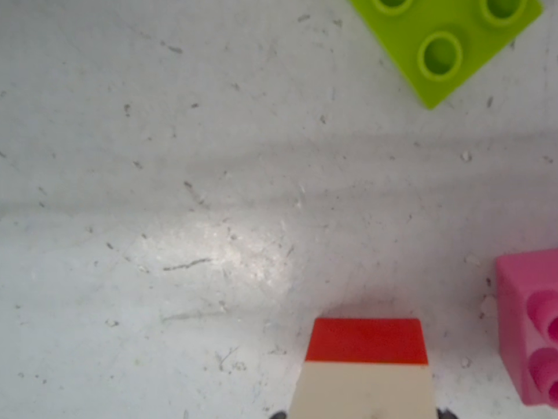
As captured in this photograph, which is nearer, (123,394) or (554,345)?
(554,345)

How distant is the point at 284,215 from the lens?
4.18 inches

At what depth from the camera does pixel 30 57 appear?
4.37 inches

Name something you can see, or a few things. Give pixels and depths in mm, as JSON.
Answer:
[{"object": "cream square studded plastic brick", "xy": [366, 394], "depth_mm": 83}, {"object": "red plastic brick", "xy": [366, 340], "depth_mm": 99}]

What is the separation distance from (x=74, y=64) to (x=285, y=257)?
0.222 feet

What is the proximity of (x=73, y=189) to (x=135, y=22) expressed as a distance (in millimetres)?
44

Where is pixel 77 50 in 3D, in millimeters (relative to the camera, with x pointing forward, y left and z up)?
(108, 47, 36)

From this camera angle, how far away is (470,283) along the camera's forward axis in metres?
0.098

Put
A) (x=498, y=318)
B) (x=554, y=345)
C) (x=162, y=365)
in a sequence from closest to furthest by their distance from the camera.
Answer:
(x=554, y=345) < (x=498, y=318) < (x=162, y=365)

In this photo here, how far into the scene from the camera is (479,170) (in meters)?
0.090

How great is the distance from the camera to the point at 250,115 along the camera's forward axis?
10.1 cm

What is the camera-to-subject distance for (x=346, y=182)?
0.100 metres

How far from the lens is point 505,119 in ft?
0.282

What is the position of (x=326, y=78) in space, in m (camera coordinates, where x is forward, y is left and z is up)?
(0.094, -0.012, 0.030)

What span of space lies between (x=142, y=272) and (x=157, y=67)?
0.052 metres

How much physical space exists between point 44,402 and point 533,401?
0.145 meters

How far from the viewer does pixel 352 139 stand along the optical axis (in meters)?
0.096

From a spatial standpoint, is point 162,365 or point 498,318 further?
point 162,365
